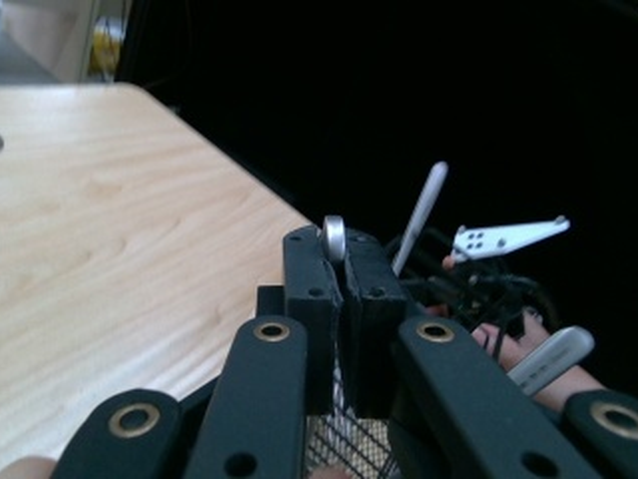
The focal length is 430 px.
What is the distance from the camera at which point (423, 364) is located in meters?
0.066

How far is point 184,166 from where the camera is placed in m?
0.481

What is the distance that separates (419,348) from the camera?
2.74 inches

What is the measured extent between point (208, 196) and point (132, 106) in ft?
0.605

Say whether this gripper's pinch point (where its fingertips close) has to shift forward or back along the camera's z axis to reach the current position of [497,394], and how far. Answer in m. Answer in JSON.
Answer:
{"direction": "back", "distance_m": 0.054}

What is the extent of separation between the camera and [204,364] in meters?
0.300

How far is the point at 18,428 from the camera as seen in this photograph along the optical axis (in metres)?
0.215

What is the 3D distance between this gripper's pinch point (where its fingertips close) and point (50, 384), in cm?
21.5

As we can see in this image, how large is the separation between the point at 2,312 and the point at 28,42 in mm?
2182

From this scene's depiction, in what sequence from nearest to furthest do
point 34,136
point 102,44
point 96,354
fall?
point 96,354
point 34,136
point 102,44

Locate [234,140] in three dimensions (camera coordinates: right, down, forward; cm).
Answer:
(-28.4, -32.8, 142.5)

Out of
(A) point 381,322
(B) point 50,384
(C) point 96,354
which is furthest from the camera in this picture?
(C) point 96,354

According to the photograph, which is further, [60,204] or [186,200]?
[186,200]

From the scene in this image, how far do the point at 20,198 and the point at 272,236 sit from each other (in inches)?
9.06

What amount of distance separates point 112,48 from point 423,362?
2.449 metres

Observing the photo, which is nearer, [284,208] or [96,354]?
[96,354]

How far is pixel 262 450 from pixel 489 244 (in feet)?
1.129

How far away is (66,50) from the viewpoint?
5.736 feet

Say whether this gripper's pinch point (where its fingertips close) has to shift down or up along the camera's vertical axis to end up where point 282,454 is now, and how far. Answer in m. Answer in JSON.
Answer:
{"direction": "down", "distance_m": 0.016}

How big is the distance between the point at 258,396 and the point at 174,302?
29.1 cm

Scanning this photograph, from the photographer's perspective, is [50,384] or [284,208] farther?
[284,208]

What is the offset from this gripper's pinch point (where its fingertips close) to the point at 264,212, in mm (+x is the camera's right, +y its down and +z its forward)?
(-64, -38, 373)

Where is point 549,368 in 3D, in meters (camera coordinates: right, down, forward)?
(0.092, 0.052, 0.180)

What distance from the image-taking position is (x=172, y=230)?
1.282 ft

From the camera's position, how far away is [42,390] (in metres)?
0.235

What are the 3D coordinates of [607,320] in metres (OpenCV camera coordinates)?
(0.666, 0.188, 1.045)

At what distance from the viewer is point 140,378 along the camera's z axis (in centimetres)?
26.8
